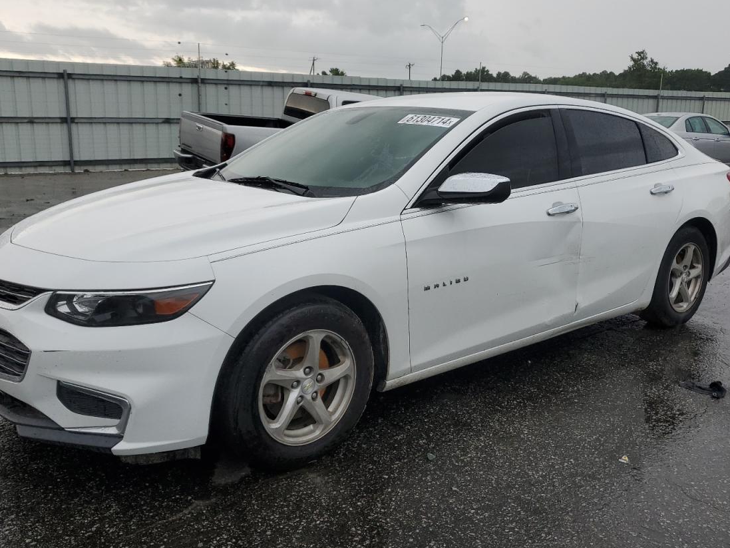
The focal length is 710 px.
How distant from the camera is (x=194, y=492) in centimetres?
306

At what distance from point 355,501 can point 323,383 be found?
0.55 m

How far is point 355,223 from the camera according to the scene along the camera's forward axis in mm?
3331

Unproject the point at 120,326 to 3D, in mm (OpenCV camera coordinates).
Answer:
(-944, 203, 2763)

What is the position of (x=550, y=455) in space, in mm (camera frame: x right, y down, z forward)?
(898, 878, 3433)

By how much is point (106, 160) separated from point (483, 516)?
17.1 meters

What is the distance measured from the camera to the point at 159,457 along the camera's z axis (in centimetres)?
289

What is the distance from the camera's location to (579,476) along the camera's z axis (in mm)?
3238

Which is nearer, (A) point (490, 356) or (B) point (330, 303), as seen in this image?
(B) point (330, 303)

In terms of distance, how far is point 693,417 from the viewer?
3910 mm

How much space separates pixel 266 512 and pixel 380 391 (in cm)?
92

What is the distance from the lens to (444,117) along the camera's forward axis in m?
4.01

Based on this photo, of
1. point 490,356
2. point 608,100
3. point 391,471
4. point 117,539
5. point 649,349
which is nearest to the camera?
point 117,539

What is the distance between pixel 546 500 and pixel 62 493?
81.1 inches

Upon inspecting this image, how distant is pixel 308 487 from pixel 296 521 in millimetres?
269

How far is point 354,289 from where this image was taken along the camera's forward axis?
326 centimetres

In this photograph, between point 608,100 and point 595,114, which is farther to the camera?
point 608,100

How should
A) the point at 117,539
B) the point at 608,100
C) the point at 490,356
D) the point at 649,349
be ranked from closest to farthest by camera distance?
the point at 117,539
the point at 490,356
the point at 649,349
the point at 608,100

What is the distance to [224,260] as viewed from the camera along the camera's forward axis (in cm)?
292

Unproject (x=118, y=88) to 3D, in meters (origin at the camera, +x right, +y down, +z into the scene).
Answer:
(-6.18, -4.66, 17.95)

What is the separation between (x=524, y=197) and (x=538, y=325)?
0.76 meters

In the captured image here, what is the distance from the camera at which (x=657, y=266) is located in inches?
194

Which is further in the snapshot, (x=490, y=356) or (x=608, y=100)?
(x=608, y=100)
